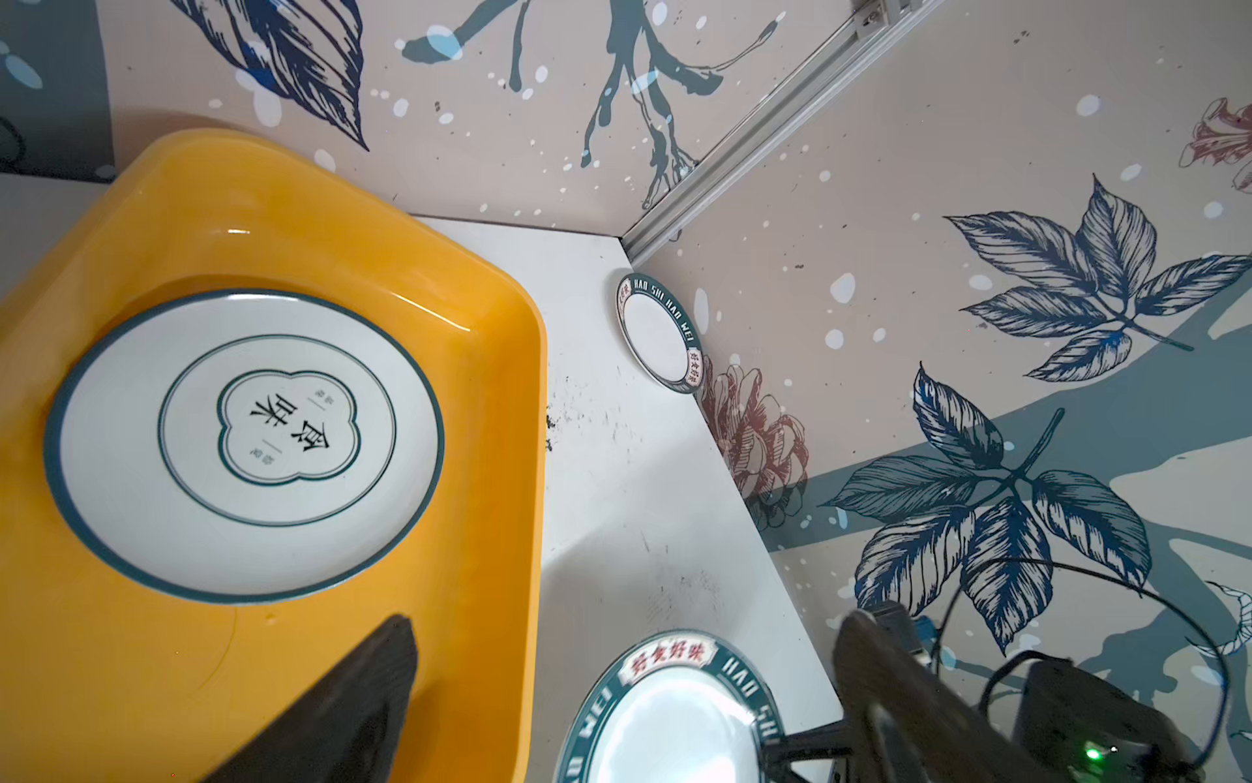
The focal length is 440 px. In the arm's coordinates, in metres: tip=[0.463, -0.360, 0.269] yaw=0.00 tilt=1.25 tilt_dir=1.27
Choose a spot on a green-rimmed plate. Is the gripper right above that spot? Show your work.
Green-rimmed plate: at (675, 719)
Going straight down, the gripper lands at: (309, 712)
Offset right in the picture ≈ 0.220 m
Offset up in the picture ≈ 0.000 m
Picture right, in the arm's axes = (cos(yaw), sin(yaw)) = (cos(0.00), sin(0.00)) = (1.000, 0.000)
Picture up, in the arm's axes = (-sin(yaw), cos(yaw)) = (0.000, 1.000)
Move = offset right × picture right + offset up × picture up = 0.220 × (1.000, 0.000) + 0.000 × (0.000, 1.000) = (0.220, 0.000) m
Target = tip + move = (0.463, -0.360) + (0.220, 0.000) = (0.683, -0.360) m
Length of the move = √(0.220² + 0.000²) = 0.220 m
Lined up (within 0.02 m)? 0.220 ≥ 0.02, so no
